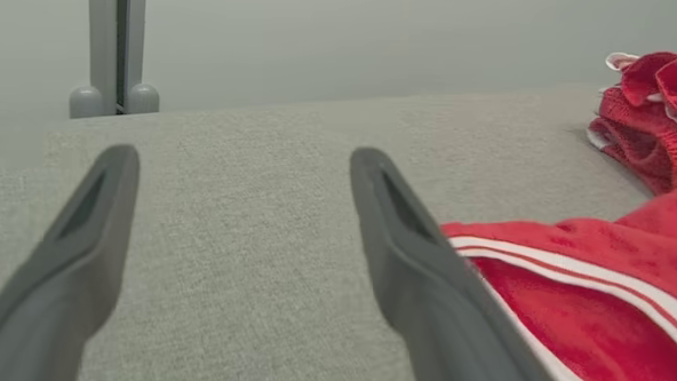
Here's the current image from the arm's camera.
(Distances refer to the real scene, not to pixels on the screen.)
The vector from point (130, 66) to point (58, 56) has a length of 89 millimeters.
Between point (321, 325) and point (240, 45), the more distant from the lens is point (240, 45).
In this image, the depth of point (130, 66) is roughly 682 millimeters.
From the lens, point (278, 172) is about 353 millimeters away.
